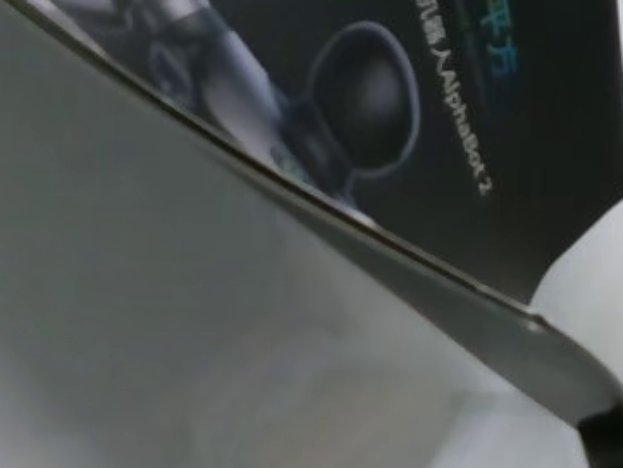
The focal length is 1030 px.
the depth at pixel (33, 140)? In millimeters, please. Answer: Approximately 279 mm.
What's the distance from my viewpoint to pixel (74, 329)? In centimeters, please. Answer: Approximately 28.1 cm.
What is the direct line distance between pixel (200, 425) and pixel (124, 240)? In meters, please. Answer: Approximately 0.061 m.
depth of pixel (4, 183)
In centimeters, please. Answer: Approximately 26.9 cm.
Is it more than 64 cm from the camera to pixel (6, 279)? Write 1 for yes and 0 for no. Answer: 0
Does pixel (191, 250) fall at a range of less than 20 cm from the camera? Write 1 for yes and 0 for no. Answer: 0
